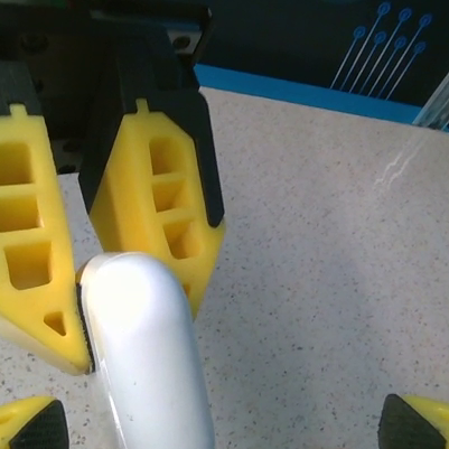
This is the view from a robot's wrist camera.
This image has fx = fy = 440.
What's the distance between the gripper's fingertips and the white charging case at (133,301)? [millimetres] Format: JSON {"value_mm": 31}
